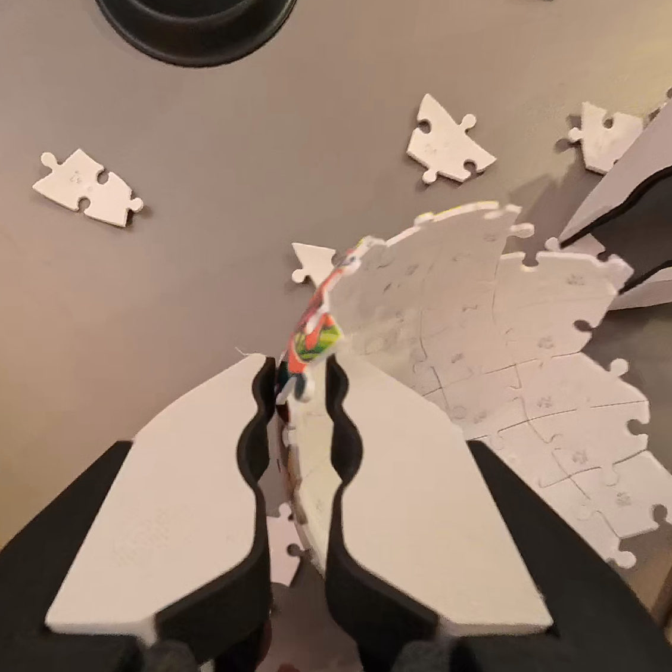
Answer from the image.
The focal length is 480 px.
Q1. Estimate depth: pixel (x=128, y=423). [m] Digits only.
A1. 0.191

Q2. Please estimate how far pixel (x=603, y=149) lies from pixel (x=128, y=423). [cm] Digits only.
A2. 23.3

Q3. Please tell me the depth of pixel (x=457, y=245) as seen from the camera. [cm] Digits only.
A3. 15.0

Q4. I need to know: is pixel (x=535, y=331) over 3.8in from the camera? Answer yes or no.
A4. Yes

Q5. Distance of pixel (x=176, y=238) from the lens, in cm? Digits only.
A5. 20.6

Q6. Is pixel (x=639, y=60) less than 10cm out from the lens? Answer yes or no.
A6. No

